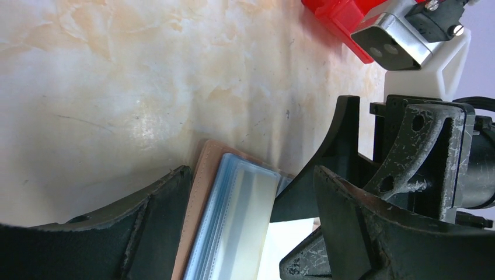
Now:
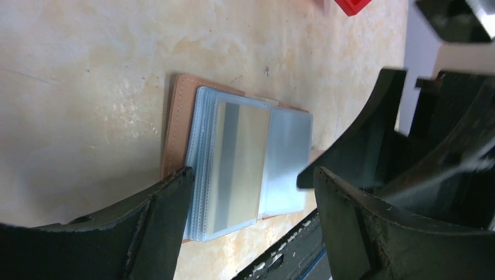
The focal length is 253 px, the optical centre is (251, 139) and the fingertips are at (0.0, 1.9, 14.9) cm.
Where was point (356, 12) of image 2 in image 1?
[372, 61]
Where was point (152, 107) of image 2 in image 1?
[184, 148]
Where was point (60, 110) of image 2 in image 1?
[113, 152]
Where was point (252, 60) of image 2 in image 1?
[275, 104]
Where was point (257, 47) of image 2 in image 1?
[279, 93]
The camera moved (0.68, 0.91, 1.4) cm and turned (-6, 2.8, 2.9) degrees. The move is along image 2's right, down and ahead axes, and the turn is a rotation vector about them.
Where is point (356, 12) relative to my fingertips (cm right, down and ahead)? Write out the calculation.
In image 1: (372, 61)
Lens distortion: small
With the camera's turn undone = (372, 61) rotated by (6, -2.8, -2.9) degrees = (357, 27)
Disparity in y = 27 - 12 = 15 px
Pixels from centre = 27 - 139 = -112 px
Depth = (focal length * move down - pixels from centre * move ahead) / disparity = (253 * 0.91 - (-112) * 1.4) / 15 = (230.23 - (-156.8)) / 15 = 387.03 / 15 = 25.8 cm
Right of the camera ~ 10.8 cm
Down from the camera ~ -13.2 cm
From the fingertips = (right, down, depth) - fingertips = (10.8, -13.2, 25.8) - (0.0, 1.9, 14.9) = (10.8, -15.1, 10.9) cm
Would closing now pinch that exact spot? no
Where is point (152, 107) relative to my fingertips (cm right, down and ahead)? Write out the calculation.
In image 1: (184, 148)
Lens distortion: small, but there's too little parallax to triangulate reliably
Depth ~ 13.7 cm
Right of the camera = (x - centre x) * depth / focal length = (152 - 251) * 13.7 / 253 = -5.4 cm
Down from the camera = (y - centre y) * depth / focal length = (107 - 139) * 13.7 / 253 = -1.7 cm
From the fingertips = (right, down, depth) - fingertips = (-5.4, -1.7, 13.7) - (0.0, 1.9, 14.9) = (-5.4, -3.6, -1.2) cm
Would closing now pinch that exact spot? no
